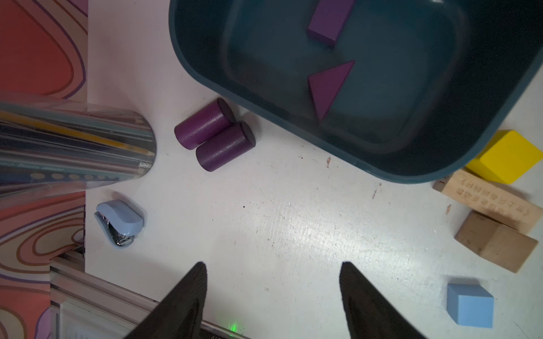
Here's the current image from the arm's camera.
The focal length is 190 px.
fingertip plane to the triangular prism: 114 mm
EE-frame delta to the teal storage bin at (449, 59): right: 158 mm; up: 92 mm; forward: 128 mm
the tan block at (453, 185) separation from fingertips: 181 mm
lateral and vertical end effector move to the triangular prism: right: 45 mm; up: 75 mm
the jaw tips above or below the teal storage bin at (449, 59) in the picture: below
